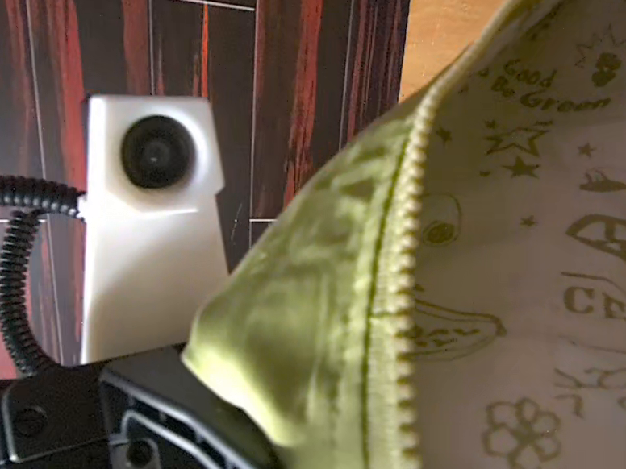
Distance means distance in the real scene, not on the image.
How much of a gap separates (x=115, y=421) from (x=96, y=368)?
19 millimetres

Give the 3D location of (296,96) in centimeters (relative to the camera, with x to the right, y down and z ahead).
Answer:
(-1.5, -15.3, 67.1)

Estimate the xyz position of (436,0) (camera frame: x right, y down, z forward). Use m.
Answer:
(0.126, -0.214, 0.546)

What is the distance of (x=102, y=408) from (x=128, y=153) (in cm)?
6.7

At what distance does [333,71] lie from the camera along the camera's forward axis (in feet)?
2.218

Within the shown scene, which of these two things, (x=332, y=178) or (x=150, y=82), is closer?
(x=332, y=178)

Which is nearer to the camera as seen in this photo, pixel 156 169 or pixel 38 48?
pixel 156 169

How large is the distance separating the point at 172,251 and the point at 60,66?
0.500 metres

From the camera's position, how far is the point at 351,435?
84 millimetres

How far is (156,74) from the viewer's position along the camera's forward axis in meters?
0.620

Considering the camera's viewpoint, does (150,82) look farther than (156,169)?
Yes

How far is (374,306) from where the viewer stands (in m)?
0.089

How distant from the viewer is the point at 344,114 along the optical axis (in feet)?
2.281

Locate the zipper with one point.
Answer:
[402, 351]

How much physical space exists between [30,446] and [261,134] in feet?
1.802

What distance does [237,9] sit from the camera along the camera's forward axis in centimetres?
62.6

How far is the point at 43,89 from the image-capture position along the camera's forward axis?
59.2 cm

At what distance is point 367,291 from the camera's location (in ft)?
0.298
